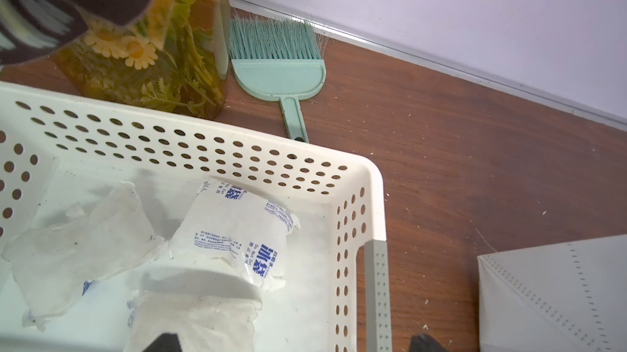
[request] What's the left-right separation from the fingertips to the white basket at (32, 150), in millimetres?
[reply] 220 mm to the left.
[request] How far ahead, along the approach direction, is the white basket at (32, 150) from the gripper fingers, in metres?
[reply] 0.146 m.
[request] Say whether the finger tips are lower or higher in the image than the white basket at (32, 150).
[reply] Lower.
